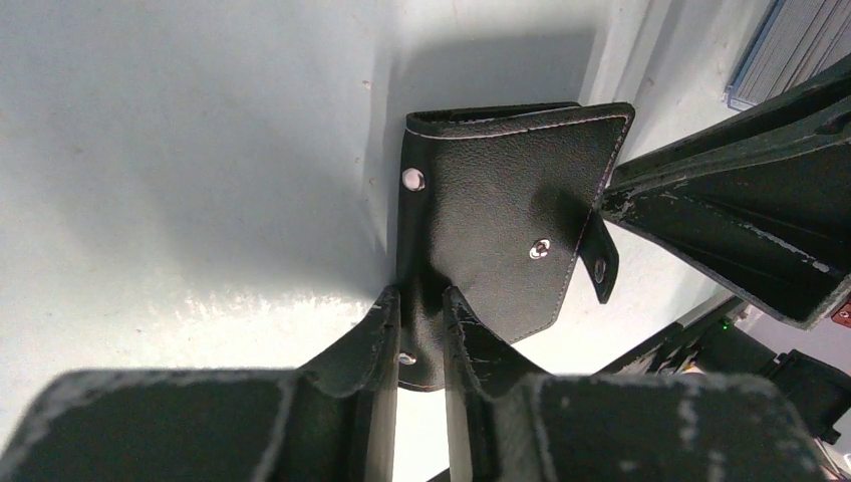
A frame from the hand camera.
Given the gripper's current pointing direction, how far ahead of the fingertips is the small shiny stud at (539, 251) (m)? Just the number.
0.017
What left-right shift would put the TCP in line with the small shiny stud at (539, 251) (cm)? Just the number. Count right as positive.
4.2
